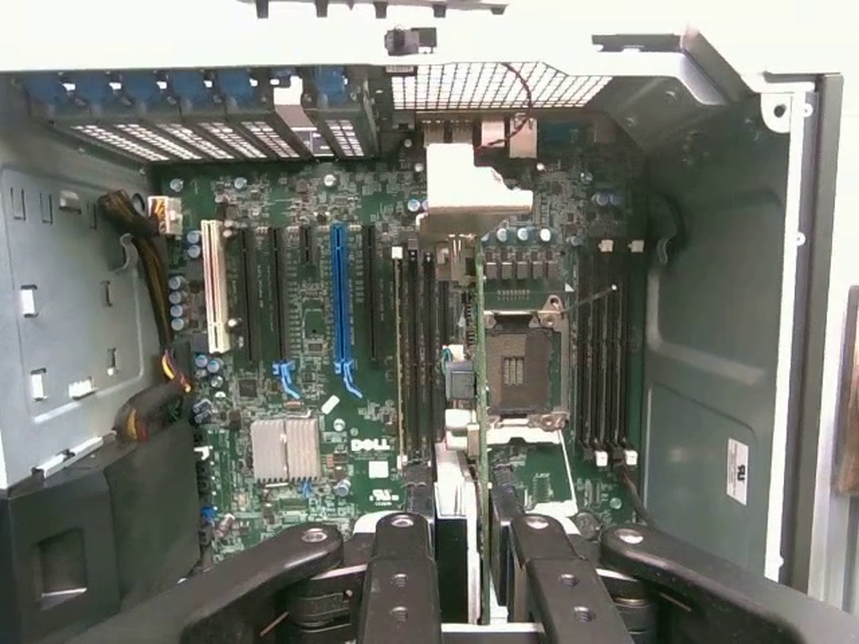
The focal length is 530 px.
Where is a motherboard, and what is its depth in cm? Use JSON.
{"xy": [332, 329], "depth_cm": 35.6}
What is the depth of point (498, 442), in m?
0.358
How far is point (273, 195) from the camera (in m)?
0.347
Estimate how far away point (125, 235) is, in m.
0.303
